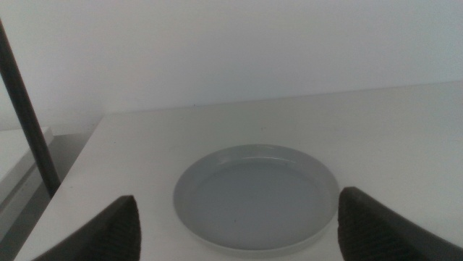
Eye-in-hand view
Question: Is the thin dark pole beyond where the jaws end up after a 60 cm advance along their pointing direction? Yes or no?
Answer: No.

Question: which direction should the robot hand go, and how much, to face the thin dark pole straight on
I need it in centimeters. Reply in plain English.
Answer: Move 25.1 cm left and 0.2 cm up to align with the thin dark pole.

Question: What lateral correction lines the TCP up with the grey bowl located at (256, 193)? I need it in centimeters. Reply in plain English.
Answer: It comes to 2.6 cm right.

